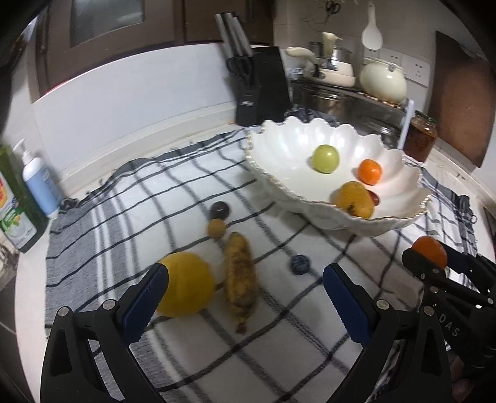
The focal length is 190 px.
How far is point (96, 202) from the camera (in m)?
0.27
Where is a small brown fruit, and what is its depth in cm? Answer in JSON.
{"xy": [216, 228], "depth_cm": 20.8}
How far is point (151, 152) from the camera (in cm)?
40.2
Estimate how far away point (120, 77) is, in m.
0.27
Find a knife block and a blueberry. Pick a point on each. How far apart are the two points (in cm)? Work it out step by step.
Knife block: at (262, 87), depth ≈ 39.7 cm
Blueberry: at (300, 263), depth ≈ 17.7 cm
Gap in the image plane ≈ 35.5 cm
Depth gap = 39.7 - 17.7 = 22.0 cm
Distance = √(gap in the image plane² + depth gap²) = √(35.5² + 22.0²) = 41.8 cm
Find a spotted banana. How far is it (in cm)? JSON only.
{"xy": [240, 279], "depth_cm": 15.4}
